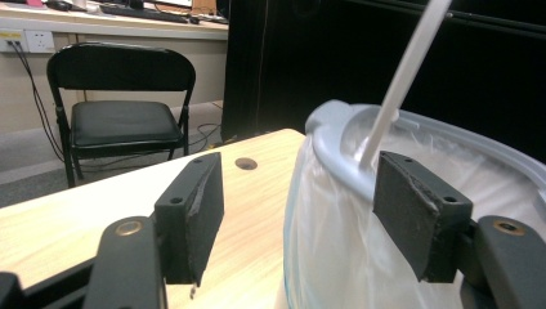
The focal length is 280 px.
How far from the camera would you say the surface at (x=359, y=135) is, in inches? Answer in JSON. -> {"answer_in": 10.4}
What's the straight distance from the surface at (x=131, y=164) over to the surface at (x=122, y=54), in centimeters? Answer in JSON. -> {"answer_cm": 87.7}
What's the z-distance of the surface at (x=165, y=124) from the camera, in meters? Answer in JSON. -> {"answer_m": 1.205}
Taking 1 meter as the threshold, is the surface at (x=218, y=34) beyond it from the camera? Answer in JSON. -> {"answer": true}
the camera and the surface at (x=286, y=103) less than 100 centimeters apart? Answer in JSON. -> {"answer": false}
